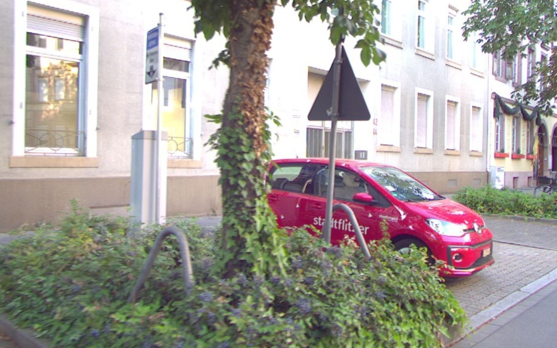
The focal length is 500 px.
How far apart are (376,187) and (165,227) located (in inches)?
104

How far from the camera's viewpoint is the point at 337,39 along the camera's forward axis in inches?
152

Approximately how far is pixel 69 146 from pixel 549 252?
843 centimetres

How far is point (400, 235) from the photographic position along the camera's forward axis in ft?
20.5

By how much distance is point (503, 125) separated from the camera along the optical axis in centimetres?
2463

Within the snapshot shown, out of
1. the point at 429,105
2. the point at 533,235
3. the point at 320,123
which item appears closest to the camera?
the point at 533,235

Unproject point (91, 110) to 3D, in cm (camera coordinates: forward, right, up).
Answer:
(881, -337, 110)

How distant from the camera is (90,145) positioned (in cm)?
885

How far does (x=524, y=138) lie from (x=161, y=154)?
81.0ft

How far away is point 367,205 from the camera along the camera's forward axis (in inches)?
249

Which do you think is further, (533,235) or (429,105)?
(429,105)

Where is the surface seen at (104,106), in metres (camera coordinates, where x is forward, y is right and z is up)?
(8.97, -3.20, 1.19)

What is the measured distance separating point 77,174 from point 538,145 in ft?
87.3

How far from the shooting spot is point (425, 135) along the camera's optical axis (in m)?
18.5

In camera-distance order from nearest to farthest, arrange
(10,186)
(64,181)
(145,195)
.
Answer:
(145,195) → (10,186) → (64,181)

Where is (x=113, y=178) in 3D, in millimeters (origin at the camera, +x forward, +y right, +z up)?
(9125, -3080, -76)

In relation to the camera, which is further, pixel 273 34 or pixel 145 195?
pixel 145 195

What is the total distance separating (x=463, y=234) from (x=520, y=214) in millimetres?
8218

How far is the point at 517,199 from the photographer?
531 inches

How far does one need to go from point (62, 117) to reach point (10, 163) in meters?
1.26

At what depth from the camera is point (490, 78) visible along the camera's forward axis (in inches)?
898

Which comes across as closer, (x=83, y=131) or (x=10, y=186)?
(x=10, y=186)

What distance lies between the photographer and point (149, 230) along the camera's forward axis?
18.7 feet
